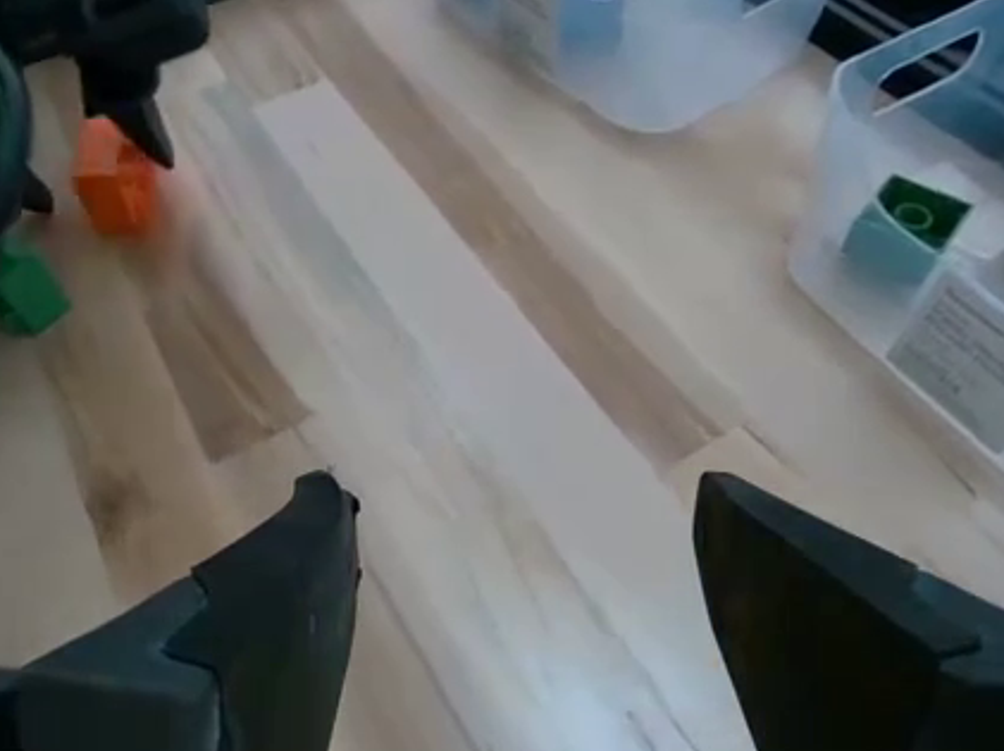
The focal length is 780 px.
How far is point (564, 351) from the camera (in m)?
0.297
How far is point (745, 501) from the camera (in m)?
0.094
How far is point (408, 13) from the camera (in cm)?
43.5
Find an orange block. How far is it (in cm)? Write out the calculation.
Location: (115, 170)
Edge pixels: (72, 177), (156, 177)
Size in the image = 156 − 72 = 84 px
Real size ≈ 3.4 cm
Depth = focal length × real size ÷ size in the image = 780 × 3.4 ÷ 84 = 31.6 cm
